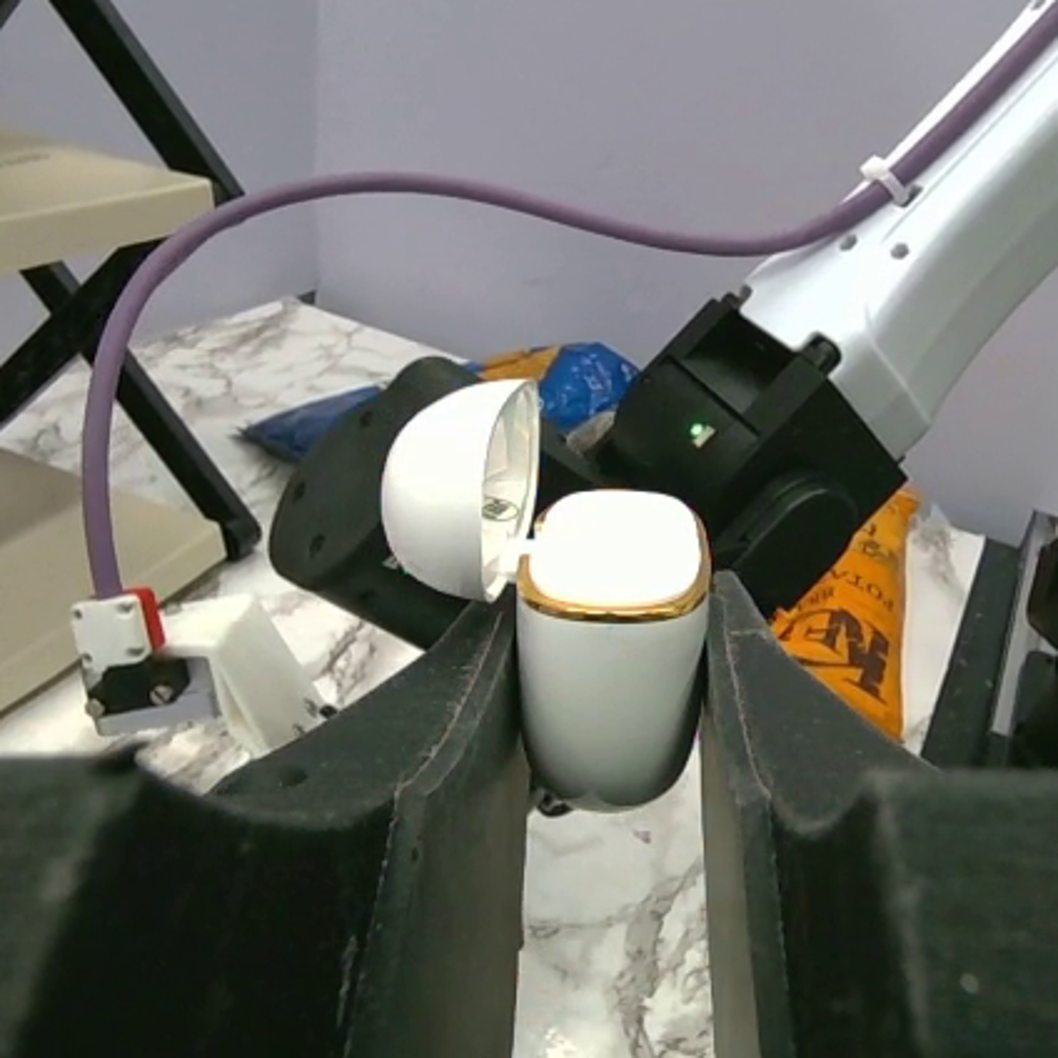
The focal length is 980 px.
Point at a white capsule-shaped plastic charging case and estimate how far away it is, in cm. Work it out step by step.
Position in the image: (615, 562)
Opposite edges: (452, 394), (688, 755)
Apparent size = sqrt((688 - 452)^2 + (755 - 394)^2) = 431 px
Real size: about 5.4 cm
Depth = focal length * real size / apparent size = 980 * 5.4 / 431 = 12.3 cm
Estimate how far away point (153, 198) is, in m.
0.45
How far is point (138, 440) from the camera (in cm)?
69.8
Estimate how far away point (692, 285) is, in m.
0.85
